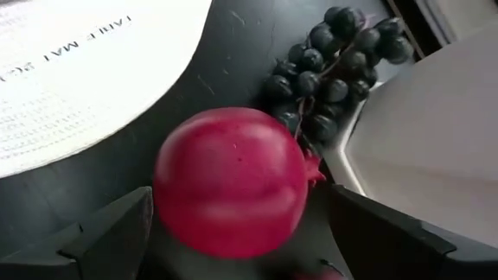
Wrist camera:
Give me the depth of the dark red round fruit near 230,181. (Unit: centimeters)
10.8
Tell me the sideways offset of the dark red round fruit near 230,181 relative to the end effector. (Unit: centimeters) Positive means right.
-0.6
Find how much the dark red round fruit near 230,181 is above or below the end effector axis, per the wrist camera. (Unit: centimeters) Positive means up.
0.8
